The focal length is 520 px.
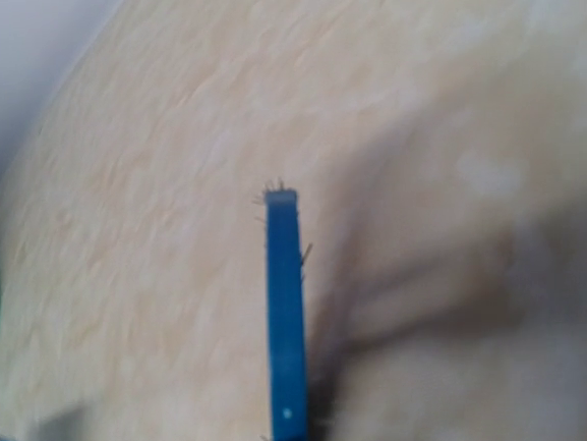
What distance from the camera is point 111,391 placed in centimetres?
29.7

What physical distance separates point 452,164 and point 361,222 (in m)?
0.04

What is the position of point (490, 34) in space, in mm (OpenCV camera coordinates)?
(71, -67, 175)

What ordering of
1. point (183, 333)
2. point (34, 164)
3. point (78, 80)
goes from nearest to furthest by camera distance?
point (183, 333) < point (78, 80) < point (34, 164)

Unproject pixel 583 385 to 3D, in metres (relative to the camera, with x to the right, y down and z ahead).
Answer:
(0.077, 0.044, 0.124)

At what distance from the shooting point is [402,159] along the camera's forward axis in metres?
0.19

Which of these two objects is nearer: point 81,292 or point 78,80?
point 81,292

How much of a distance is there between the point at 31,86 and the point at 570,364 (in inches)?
25.40

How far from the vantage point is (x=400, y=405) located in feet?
0.53

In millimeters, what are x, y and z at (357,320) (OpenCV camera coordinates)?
(23, 36, 184)

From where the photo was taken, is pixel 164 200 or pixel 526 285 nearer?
pixel 526 285

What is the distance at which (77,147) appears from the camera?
0.46 m

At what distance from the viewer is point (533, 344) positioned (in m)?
0.14

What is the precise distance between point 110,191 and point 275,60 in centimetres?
17.7

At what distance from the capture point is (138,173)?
344 millimetres

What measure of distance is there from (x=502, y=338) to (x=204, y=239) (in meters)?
0.16

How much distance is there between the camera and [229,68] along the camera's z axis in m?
0.29

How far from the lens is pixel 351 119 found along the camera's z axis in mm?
213

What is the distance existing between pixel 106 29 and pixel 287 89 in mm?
339

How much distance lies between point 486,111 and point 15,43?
0.55 metres

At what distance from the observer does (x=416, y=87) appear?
19.3 cm

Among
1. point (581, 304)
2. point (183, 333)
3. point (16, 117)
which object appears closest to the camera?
point (581, 304)

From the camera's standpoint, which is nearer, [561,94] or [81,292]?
[561,94]
